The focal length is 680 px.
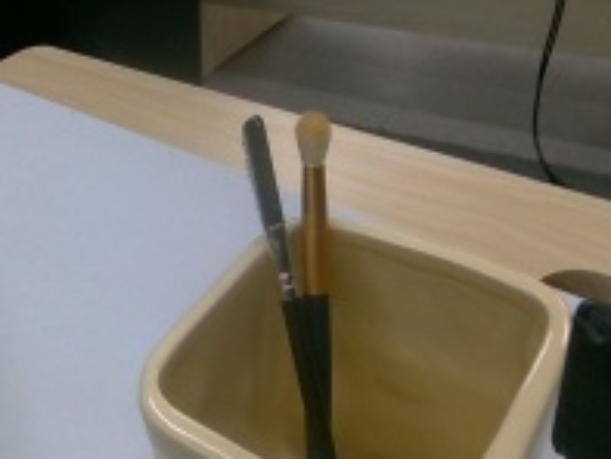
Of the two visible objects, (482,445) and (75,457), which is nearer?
(482,445)

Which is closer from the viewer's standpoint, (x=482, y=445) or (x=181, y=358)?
(x=181, y=358)

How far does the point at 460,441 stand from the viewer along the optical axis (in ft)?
0.708

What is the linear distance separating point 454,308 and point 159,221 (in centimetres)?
22.6

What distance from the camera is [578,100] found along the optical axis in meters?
1.632

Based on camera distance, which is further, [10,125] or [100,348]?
[10,125]

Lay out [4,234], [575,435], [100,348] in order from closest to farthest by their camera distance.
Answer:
[575,435] → [100,348] → [4,234]

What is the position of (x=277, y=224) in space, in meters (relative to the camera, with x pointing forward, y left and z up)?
(0.186, 0.008, 0.001)

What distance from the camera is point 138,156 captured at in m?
0.431

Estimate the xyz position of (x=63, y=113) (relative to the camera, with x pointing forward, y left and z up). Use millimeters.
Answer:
(482, 179, 87)

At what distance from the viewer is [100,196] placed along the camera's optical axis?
39.9 centimetres

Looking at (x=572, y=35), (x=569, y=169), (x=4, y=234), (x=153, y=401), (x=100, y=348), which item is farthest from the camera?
(x=569, y=169)

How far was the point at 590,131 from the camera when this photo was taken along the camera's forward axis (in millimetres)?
1561

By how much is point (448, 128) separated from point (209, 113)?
1225 millimetres

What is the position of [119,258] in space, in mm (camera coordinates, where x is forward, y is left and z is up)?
(354, 101, -16)

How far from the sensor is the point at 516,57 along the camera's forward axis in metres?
1.873

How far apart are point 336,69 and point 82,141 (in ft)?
5.090

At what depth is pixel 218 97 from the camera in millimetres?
532

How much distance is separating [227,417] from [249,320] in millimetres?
31

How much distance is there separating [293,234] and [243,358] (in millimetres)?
38

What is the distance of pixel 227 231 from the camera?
1.207 ft

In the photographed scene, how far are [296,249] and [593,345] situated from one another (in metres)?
0.108

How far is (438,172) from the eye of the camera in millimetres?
440
